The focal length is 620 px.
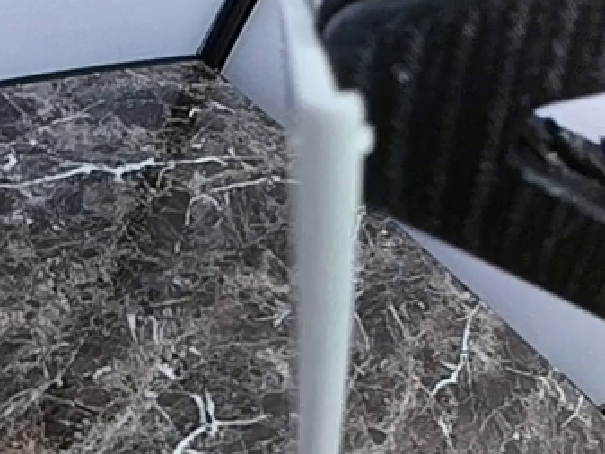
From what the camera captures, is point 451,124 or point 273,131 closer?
point 451,124

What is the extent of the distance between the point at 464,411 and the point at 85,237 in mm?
358

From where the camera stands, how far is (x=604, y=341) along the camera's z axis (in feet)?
2.33

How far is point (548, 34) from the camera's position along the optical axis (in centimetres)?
3.9

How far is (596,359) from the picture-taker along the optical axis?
721 millimetres

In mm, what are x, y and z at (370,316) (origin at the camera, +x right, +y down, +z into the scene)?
(63, 82, 561)

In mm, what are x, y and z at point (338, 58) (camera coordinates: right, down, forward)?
(3, -12, 43)

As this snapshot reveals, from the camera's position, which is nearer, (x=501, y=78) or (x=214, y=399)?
(x=501, y=78)

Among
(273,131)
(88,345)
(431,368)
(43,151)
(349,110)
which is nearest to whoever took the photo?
(349,110)

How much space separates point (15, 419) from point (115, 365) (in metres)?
0.08

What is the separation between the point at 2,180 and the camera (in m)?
0.45

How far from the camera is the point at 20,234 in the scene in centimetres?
41.9

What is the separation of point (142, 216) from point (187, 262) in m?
0.06

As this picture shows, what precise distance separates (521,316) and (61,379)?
59.6 centimetres

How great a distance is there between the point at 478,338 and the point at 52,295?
43.2 cm

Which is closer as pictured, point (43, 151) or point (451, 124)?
point (451, 124)

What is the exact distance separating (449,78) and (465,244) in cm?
1.5

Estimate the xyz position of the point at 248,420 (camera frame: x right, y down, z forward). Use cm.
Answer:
(-3.5, 13.2, 40.4)

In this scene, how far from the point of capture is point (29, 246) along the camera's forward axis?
416 millimetres

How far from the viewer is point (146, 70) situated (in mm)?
697

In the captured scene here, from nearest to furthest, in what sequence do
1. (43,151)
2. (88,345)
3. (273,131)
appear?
(88,345) < (43,151) < (273,131)

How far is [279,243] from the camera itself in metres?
0.58

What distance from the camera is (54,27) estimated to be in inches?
22.94
